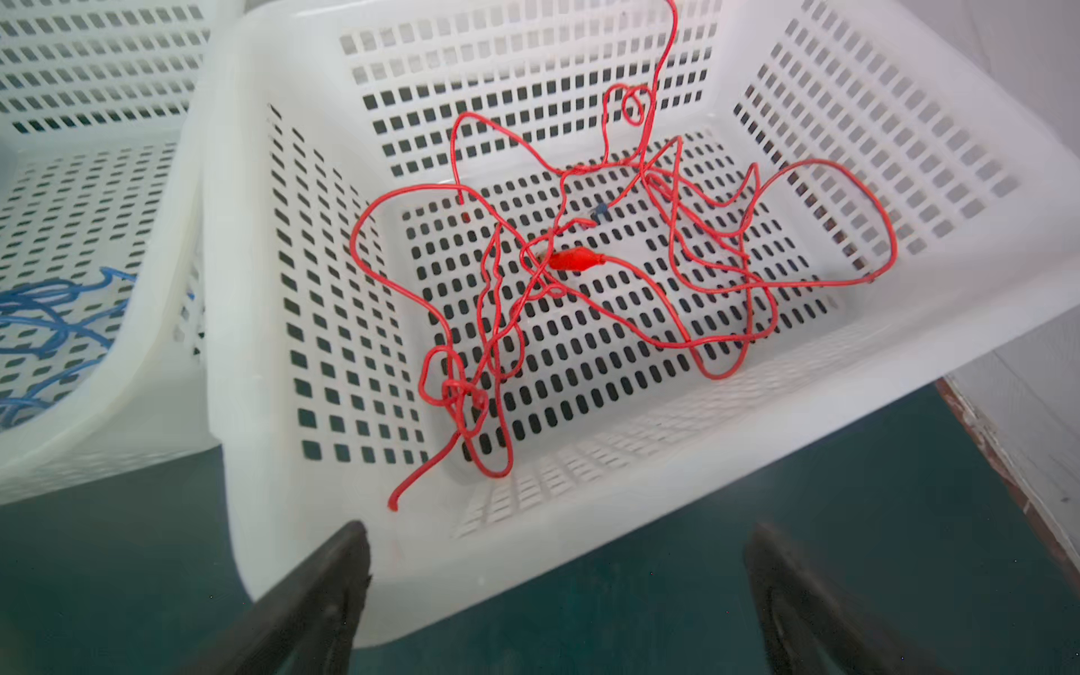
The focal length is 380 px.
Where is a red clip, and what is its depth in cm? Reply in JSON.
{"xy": [575, 259], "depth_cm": 24.8}
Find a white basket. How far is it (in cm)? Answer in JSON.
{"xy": [346, 85], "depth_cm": 23.8}
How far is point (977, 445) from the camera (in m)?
0.211
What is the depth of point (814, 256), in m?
0.259
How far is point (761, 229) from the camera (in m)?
0.274
